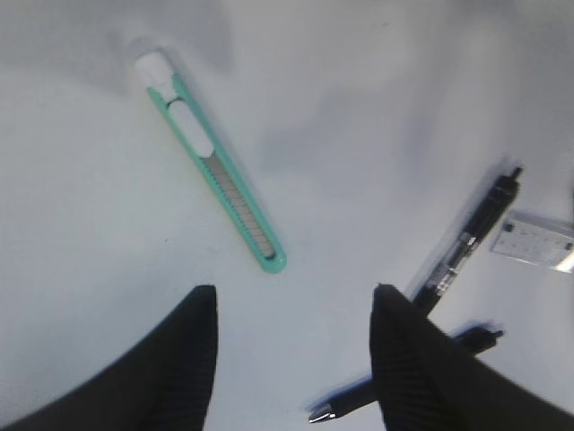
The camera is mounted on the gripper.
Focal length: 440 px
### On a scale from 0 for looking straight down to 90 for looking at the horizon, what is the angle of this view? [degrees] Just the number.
27

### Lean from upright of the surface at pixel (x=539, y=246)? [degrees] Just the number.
89

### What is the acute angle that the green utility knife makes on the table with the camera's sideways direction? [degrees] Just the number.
62

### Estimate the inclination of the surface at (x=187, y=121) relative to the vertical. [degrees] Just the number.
85

